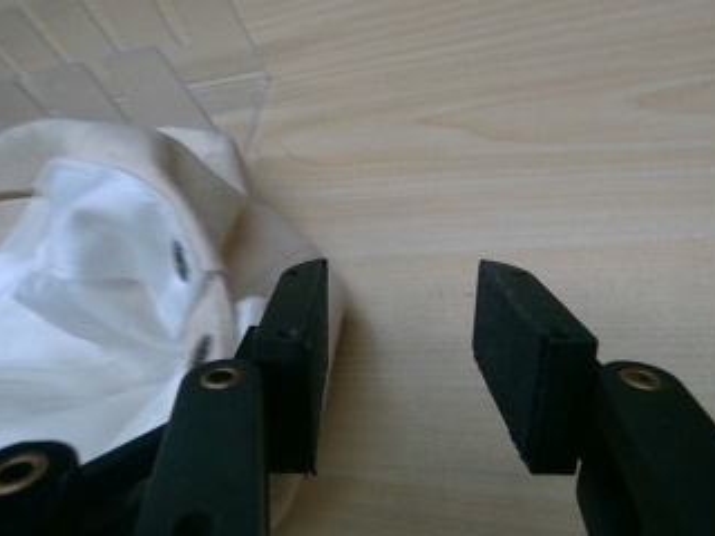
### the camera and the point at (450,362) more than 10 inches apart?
nope

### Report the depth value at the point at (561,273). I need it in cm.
around 16.6 centimetres

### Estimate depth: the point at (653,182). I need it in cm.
around 17.2 centimetres

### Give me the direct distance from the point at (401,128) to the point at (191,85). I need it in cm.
around 14.3 centimetres

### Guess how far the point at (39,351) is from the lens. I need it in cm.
around 18.5 centimetres

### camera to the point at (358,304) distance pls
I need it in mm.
around 183 millimetres

